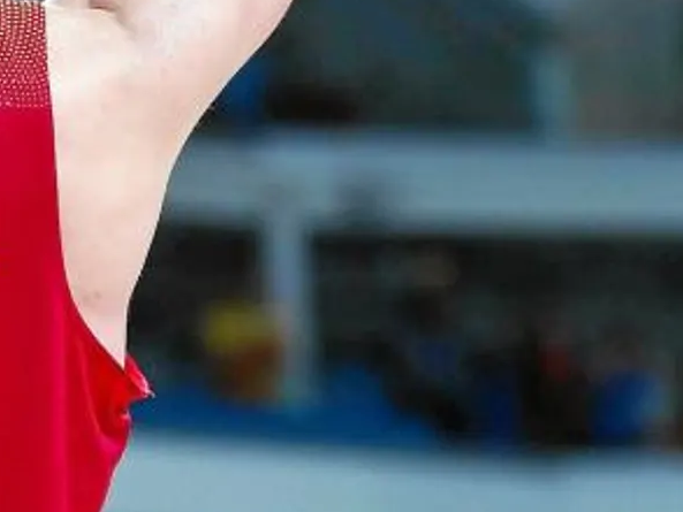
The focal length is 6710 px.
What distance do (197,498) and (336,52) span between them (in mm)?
7072

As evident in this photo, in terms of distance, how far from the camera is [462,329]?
50.5 meters

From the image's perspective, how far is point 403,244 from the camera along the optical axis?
5067 cm

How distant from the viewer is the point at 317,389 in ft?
152

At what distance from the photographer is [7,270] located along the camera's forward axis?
6028 mm

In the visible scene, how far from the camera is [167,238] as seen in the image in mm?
48488

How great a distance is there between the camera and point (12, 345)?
600 centimetres

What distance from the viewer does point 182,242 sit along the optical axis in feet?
160

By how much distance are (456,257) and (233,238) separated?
2.75 meters

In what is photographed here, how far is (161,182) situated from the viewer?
634cm

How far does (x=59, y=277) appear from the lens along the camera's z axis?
20.0ft

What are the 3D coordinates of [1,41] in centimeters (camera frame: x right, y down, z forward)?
(-32, -20, 625)

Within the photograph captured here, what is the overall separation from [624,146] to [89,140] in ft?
138

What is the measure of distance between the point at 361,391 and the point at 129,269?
40139 mm

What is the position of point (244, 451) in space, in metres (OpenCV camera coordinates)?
(-0.62, 1.26, 43.04)

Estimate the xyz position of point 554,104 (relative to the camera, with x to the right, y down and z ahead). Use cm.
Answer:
(152, -109, 4796)

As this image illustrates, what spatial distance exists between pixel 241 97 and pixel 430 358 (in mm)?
2299
